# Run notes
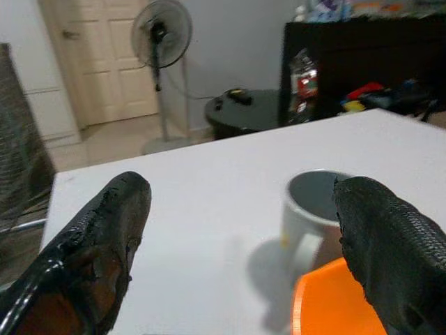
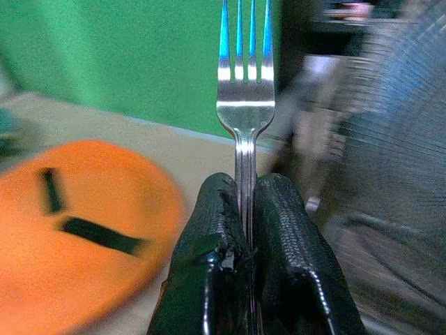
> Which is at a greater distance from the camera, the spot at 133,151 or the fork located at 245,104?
spot at 133,151
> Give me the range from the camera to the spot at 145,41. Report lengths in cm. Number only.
30.9
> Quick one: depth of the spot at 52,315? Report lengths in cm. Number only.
17.8
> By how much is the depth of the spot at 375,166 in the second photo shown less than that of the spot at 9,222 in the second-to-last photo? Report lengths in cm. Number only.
28.1
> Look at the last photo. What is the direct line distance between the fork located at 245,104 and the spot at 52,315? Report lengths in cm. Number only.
18.0
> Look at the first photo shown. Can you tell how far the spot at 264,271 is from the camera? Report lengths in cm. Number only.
26.4
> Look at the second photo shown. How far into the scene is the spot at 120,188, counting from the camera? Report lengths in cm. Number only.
27.2
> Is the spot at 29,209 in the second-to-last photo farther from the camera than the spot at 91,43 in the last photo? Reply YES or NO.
YES.
